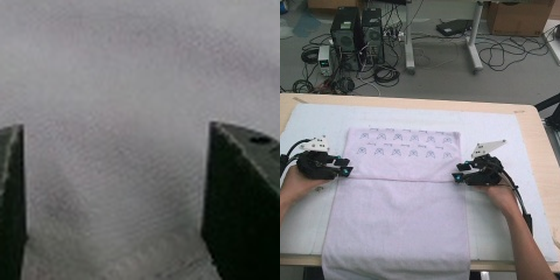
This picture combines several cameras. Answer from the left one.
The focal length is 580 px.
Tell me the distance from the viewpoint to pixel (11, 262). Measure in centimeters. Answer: roughly 8.7 cm
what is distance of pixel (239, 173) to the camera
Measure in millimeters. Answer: roughly 94 mm
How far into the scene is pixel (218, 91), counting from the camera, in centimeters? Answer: roughly 16.3 cm
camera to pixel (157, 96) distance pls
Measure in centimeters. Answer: roughly 16.0 cm
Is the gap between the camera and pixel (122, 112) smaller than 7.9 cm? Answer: no
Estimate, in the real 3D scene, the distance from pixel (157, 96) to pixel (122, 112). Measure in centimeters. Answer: roughly 1.2 cm
